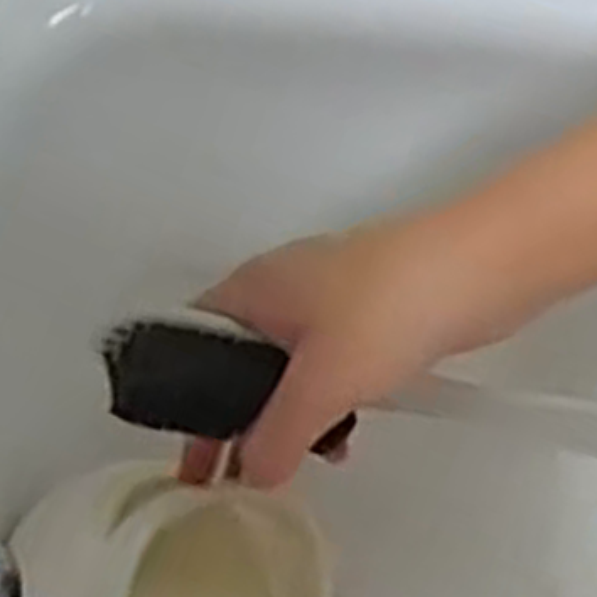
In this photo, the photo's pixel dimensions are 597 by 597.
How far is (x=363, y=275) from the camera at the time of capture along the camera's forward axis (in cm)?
38.2

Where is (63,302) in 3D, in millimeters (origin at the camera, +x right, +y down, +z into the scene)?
(-88, 1, 497)

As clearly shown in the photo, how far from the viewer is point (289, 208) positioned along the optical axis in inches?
20.25

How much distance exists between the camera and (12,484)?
1.567 feet

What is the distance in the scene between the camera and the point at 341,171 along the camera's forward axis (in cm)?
51.8

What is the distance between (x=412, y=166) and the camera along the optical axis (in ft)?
1.690

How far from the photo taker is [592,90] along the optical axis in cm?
50.3

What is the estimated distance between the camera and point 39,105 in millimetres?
502

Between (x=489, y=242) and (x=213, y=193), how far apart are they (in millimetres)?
167

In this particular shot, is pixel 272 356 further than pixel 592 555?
No

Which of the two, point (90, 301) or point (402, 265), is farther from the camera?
point (90, 301)

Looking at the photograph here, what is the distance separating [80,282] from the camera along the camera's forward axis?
499mm

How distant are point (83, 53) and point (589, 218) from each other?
0.741 feet

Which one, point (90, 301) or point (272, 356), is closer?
point (272, 356)

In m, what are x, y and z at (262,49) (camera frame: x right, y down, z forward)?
(-0.014, -0.096, 0.511)

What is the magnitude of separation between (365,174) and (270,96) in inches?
1.87

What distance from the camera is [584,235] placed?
36.4 cm

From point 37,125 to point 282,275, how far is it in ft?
0.487

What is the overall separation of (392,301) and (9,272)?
177 millimetres

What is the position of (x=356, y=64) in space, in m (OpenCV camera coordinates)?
(0.022, -0.090, 0.513)

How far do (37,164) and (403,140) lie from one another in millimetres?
141
